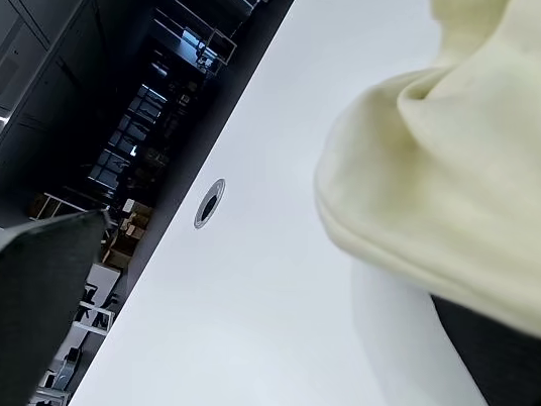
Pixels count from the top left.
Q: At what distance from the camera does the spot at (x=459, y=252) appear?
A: That's 0.084 meters.
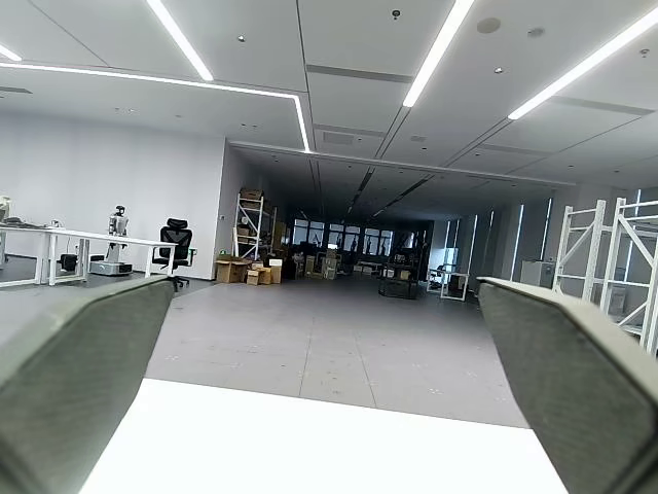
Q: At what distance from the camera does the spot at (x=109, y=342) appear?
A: That's 0.065 meters.
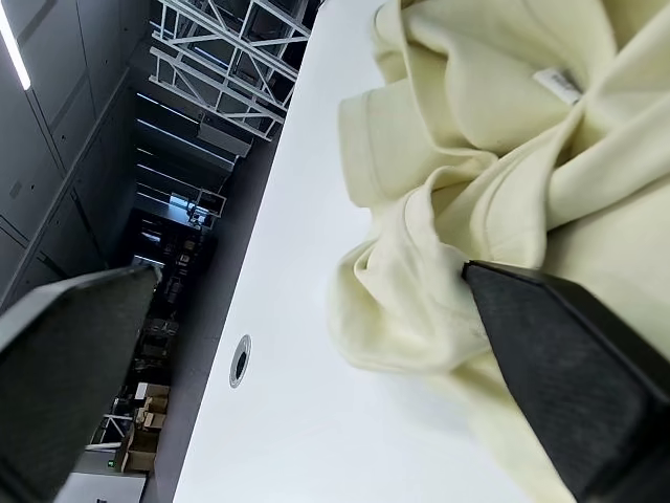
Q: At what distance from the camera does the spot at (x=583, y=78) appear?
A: That's 0.124 meters.
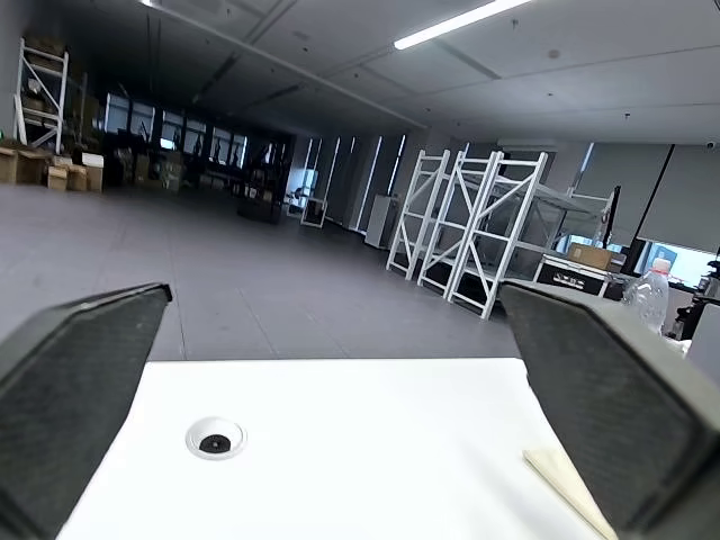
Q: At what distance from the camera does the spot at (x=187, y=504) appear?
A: That's 0.285 meters.
